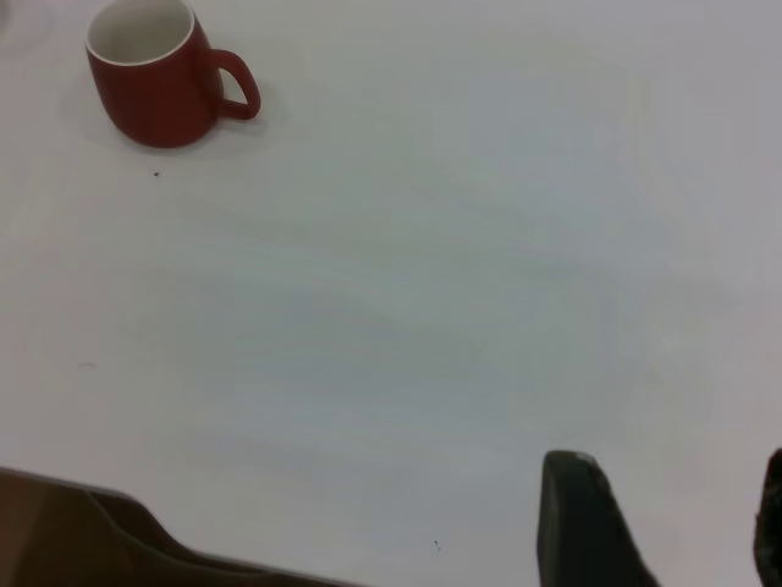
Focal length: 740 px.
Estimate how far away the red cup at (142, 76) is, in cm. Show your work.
Actual span ≈ 9.1 cm
Endpoints: (99, 94), (212, 47)
Span in pixels = sqrt((212 - 99)^2 + (94 - 47)^2) = 122 px
Depth = focal length * actual span / span in pixels = 740 * 9.1 / 122 = 55.2 cm
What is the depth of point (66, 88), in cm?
63.3
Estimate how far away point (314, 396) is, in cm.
49.1
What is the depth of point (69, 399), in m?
0.496
